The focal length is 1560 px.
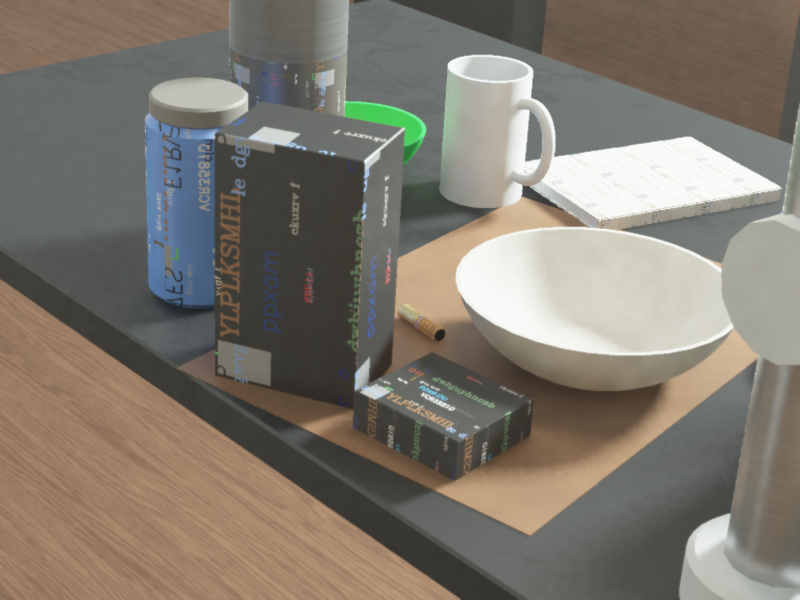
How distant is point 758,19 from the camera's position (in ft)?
16.494

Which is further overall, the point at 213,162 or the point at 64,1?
the point at 64,1

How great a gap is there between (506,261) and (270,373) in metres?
0.206

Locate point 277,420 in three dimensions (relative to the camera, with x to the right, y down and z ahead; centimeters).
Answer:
(-7.7, 7.6, 98.2)

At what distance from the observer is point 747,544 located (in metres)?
0.795

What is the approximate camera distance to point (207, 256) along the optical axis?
1088 mm

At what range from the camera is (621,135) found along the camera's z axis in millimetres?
1475

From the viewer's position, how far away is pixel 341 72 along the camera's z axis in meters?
1.157

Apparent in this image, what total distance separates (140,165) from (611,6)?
3928 mm

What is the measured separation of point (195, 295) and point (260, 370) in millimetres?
116

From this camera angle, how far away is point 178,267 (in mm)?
1093

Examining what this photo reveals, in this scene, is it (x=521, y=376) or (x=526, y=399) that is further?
(x=521, y=376)

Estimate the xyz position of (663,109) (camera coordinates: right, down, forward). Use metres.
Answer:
(0.261, -0.189, 1.548)

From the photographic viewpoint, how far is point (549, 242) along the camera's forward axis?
3.710 feet

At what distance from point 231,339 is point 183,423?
1.659m

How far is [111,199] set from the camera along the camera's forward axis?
4.193ft

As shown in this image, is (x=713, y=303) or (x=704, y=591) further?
(x=713, y=303)
